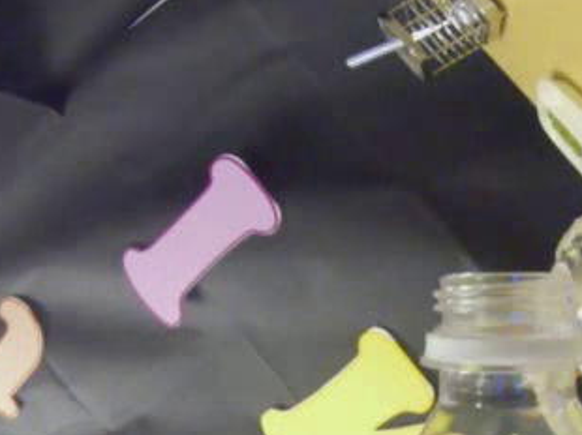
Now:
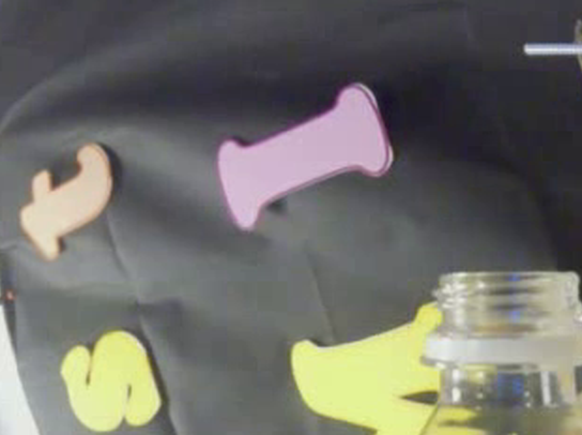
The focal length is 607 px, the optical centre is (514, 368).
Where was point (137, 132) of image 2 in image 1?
[45, 271]
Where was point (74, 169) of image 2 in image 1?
[1, 326]
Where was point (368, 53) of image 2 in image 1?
[224, 123]
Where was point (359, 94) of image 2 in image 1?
[228, 163]
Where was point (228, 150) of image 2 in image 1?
[131, 259]
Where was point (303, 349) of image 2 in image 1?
[270, 418]
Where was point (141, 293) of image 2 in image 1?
[107, 421]
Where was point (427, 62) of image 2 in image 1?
[279, 113]
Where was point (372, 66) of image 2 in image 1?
[231, 134]
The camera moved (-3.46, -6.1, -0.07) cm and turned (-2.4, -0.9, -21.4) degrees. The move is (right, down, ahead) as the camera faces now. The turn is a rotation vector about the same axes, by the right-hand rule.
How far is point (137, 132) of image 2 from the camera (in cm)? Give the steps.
In image 1: (45, 271)
Lens distortion: too large to triangulate
Depth by eye ≈ 82.2 cm
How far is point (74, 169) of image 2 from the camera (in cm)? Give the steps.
In image 1: (1, 326)
Lens distortion: too large to triangulate
Depth by eye ≈ 85.2 cm
